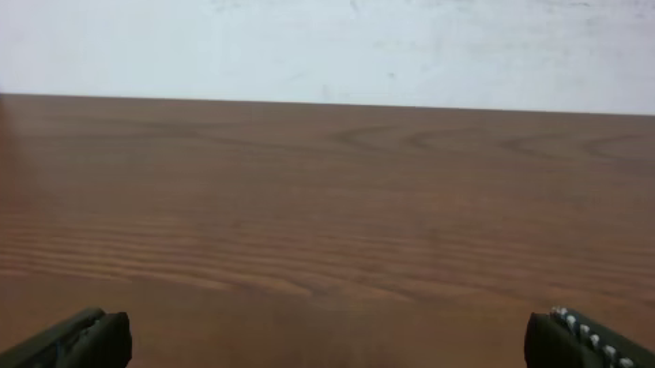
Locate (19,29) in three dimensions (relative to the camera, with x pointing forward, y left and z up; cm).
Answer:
(60.0, 42.1, 21.1)

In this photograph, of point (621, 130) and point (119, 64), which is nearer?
point (621, 130)

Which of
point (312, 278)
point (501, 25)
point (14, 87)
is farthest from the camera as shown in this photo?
point (14, 87)

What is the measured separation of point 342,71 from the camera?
0.592 m

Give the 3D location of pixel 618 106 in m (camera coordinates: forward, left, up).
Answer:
(0.584, -0.391, 0.103)

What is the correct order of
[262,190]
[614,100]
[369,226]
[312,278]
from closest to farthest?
[312,278] → [369,226] → [262,190] → [614,100]

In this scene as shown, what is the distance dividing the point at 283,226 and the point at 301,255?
4.2 centimetres

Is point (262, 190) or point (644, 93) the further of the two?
point (644, 93)

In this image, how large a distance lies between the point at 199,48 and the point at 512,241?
1.500ft

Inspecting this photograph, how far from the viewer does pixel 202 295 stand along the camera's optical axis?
32.4cm

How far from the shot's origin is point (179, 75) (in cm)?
61.5

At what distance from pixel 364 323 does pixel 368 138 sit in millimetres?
273

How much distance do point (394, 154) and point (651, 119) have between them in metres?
0.370

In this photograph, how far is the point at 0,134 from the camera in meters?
0.541

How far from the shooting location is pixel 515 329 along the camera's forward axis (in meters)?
0.298

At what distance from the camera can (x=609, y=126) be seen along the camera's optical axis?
22.00 inches

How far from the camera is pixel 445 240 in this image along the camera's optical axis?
0.376 meters

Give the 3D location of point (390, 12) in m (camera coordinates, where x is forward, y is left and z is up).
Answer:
(0.548, -0.078, 0.213)

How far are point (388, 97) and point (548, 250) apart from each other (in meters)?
0.312

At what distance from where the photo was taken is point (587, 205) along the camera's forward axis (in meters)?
0.418

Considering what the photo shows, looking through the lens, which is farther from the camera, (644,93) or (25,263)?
(644,93)

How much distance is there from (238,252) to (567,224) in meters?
0.289

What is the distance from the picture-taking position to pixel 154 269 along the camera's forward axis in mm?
348
